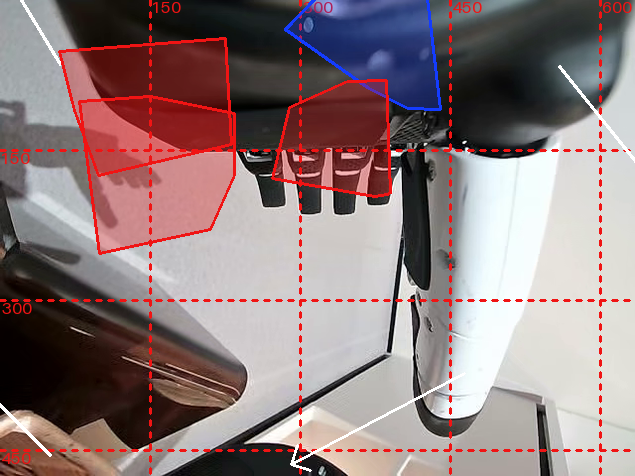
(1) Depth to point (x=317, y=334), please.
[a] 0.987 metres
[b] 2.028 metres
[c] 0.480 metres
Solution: [a]
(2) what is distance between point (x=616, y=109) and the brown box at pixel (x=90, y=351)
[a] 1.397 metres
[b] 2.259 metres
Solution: [a]
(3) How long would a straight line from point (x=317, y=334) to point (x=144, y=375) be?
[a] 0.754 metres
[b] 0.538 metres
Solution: [a]
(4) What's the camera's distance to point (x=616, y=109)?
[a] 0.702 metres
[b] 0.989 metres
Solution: [b]
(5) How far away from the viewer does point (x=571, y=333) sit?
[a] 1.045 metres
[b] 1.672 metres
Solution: [a]
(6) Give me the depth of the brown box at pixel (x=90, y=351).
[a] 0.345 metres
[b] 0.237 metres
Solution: [b]
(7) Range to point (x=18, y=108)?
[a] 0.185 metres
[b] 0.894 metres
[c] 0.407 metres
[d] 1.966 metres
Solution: [c]
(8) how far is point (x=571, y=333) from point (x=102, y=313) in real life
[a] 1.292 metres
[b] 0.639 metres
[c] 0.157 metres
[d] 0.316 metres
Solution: [a]
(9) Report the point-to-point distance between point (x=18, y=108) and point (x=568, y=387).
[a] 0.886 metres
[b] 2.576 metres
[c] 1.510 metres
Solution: [c]
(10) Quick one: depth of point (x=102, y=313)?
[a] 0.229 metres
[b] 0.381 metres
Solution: [a]
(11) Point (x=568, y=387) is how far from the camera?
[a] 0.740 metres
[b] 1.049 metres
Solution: [b]
